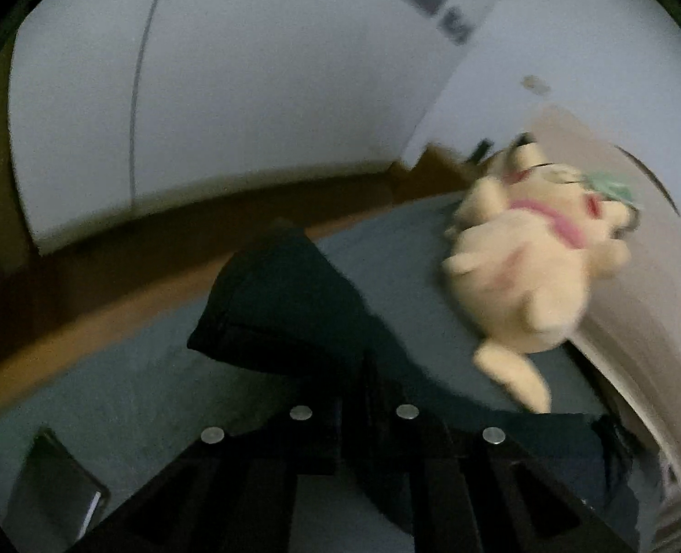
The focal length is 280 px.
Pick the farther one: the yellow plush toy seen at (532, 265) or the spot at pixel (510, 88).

spot at pixel (510, 88)

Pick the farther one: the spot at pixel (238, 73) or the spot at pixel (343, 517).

spot at pixel (238, 73)

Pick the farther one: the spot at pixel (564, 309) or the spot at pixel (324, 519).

spot at pixel (564, 309)

